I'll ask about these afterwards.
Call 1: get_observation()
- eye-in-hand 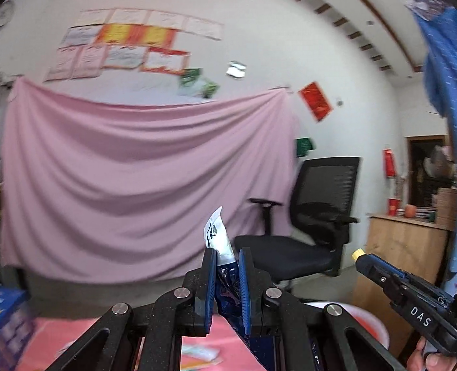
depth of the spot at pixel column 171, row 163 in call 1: 40.7 inches
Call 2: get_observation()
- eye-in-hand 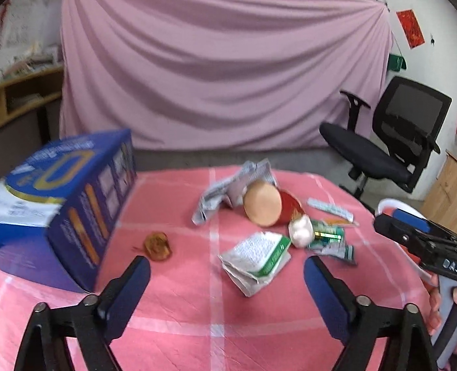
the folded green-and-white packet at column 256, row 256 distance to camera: 6.8 inches
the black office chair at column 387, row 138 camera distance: 33.9 inches
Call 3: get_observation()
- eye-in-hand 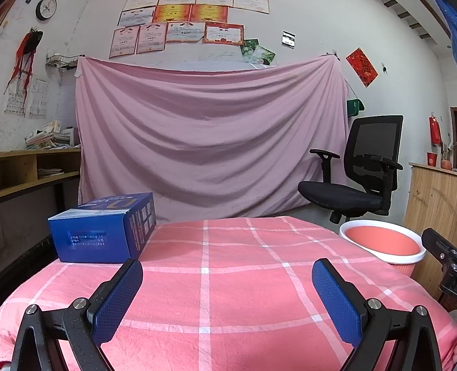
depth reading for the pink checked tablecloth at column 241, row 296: 7.5 inches
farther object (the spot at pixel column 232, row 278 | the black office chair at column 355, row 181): the black office chair at column 355, row 181
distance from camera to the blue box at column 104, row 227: 8.9 inches
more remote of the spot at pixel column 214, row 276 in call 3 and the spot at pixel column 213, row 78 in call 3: the spot at pixel column 213, row 78 in call 3
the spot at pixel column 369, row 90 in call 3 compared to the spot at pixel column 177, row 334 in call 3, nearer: the spot at pixel column 177, row 334 in call 3
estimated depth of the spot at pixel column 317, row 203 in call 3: 36.5 inches
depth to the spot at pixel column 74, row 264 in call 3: 8.6 inches
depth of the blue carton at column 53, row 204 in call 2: 3.6 inches
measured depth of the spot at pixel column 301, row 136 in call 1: 53.9 inches
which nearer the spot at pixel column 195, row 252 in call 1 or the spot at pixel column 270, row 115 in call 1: the spot at pixel column 195, row 252 in call 1
